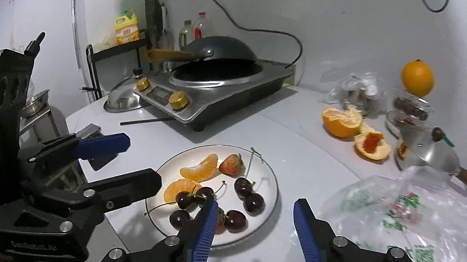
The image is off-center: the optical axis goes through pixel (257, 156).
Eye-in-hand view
What translation vector, in centimetres, points from the camera to the dark cherry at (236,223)? Axes: x right, y down, z forward. -2.3, 8.5, 22.4
Along the camera axes (x right, y down, z forward), how far is the orange segment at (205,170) from the camera in each direction? Give signed values in centimetres. -7.5, 3.0, 29.4
